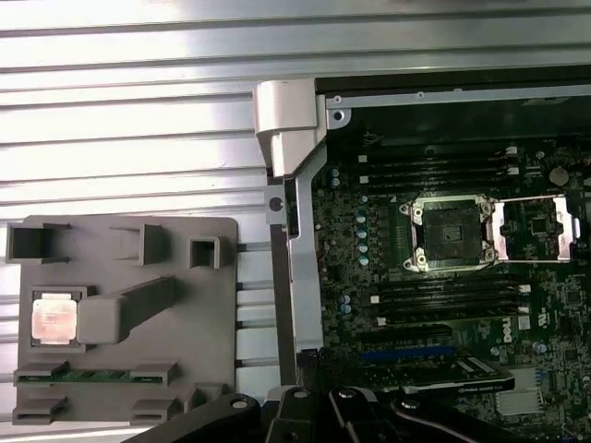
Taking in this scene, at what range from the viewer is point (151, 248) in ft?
1.149

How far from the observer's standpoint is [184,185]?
382 millimetres

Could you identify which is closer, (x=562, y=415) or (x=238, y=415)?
(x=238, y=415)

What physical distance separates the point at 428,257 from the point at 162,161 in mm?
289

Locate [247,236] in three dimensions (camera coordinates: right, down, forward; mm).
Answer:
(-48, 12, 382)

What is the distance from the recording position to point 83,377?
0.351 m

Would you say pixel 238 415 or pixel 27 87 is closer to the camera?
pixel 238 415

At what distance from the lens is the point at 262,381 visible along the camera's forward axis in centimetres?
37.6

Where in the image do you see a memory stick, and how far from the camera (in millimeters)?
(92, 375), 354 millimeters

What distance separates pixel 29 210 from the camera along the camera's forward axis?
1.239 ft

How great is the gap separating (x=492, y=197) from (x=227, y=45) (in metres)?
0.317

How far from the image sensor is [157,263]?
14.41 inches

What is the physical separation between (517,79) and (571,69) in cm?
3.3

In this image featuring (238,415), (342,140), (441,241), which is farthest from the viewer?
(441,241)

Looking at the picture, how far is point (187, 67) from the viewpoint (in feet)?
1.266

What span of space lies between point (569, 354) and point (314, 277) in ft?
1.064

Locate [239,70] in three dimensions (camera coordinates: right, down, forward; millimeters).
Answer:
(-57, -164, 387)

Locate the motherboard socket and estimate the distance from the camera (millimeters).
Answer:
(451, 230), 364 millimeters

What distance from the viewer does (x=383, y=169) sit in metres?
0.364
